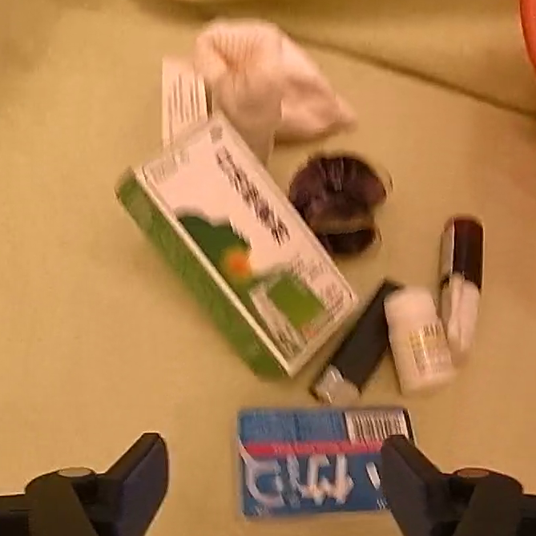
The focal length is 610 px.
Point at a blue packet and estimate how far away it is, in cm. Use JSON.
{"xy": [324, 461], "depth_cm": 25.0}
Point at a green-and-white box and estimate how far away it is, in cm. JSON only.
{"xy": [235, 249], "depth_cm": 27.3}
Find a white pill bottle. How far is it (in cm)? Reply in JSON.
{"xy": [420, 338], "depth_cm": 29.6}
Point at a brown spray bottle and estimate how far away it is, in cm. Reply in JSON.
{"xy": [461, 266], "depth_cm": 32.9}
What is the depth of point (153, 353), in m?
0.296
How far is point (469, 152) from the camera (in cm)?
41.1
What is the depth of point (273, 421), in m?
0.256
